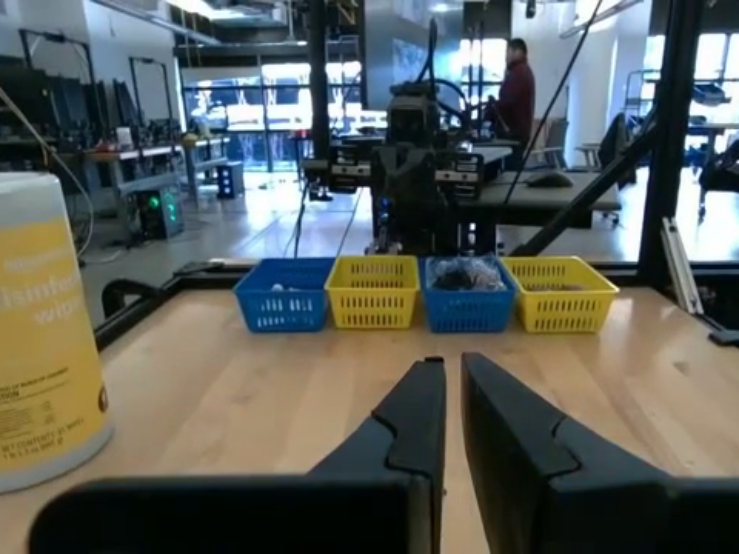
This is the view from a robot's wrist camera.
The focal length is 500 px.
The surface at (722,110) appears at a camera distance of 3.88 m.
The range from the camera to the surface at (43,97) is 4.27 m.
The straight-line distance between the surface at (187,363) and the surface at (390,46) is 0.94 m.
The distance between the lens and the surface at (17,134) is 4.23 m.
From the camera's viewpoint, the farther of the surface at (151,217) and the surface at (187,363) is the surface at (151,217).
